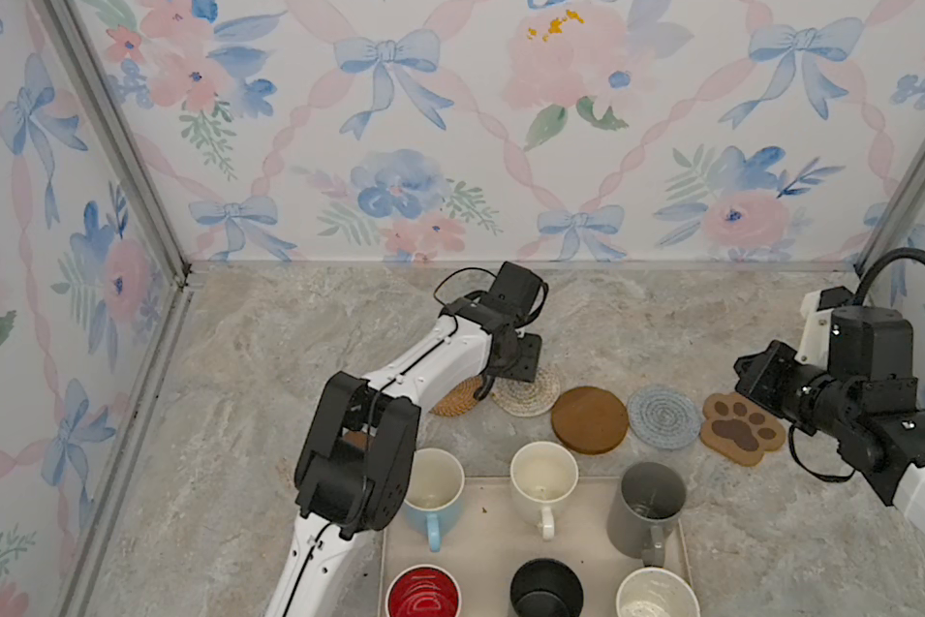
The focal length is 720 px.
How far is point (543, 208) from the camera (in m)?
1.176
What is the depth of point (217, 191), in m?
1.153
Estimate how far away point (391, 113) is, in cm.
104.3
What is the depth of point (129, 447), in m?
1.043
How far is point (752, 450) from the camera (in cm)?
100.3
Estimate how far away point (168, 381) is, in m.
1.105
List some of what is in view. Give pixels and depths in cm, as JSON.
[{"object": "red inside mug", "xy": [423, 601], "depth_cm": 84.9}, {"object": "cream white mug", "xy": [542, 473], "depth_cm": 92.8}, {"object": "brown wooden round coaster", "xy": [589, 419], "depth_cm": 104.2}, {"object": "black mug", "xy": [543, 606], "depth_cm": 86.0}, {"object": "white speckled mug", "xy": [656, 613], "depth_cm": 85.2}]
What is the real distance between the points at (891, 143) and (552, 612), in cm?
84.2
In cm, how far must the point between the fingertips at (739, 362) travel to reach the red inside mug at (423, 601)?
46.2
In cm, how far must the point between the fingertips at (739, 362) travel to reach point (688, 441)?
21.1
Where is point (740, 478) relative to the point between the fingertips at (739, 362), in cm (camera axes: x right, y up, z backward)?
5.3, -16.2, -14.4
